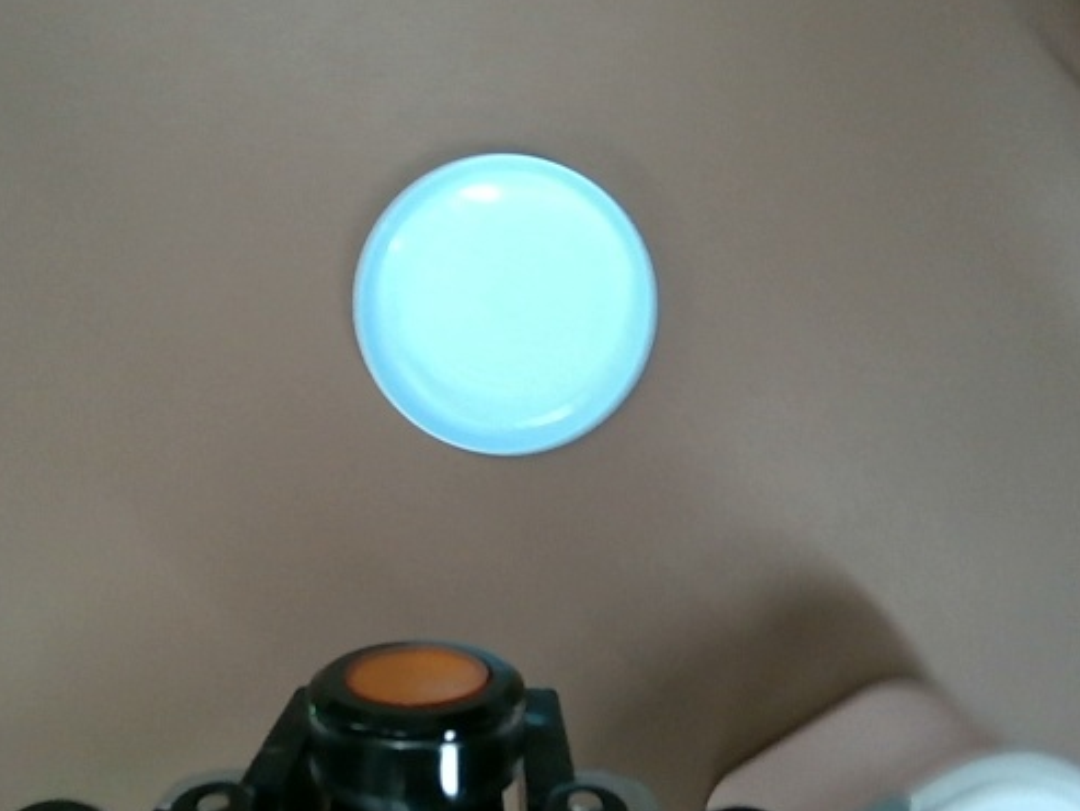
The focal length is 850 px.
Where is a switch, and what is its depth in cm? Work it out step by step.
Pixel: (415, 680)
Endpoints: (312, 730), (522, 730)
Span in the image = 522 - 312 = 210 px
True span ≈ 3.2 cm
Depth = focal length × true span / span in the image = 850 × 3.2 / 210 = 13.0 cm
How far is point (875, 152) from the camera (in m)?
0.518
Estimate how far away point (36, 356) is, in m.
0.561
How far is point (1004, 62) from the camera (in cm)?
50.4
